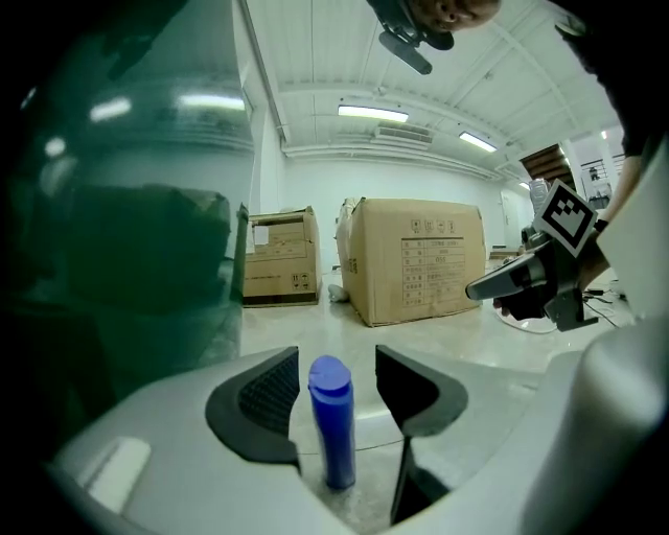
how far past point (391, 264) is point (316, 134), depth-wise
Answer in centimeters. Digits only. 208.4
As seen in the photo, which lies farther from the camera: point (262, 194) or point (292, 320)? point (262, 194)
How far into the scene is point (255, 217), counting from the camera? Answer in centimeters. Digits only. 79.4
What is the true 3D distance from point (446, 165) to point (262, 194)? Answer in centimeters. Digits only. 425.0
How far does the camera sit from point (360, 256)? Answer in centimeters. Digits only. 54.9
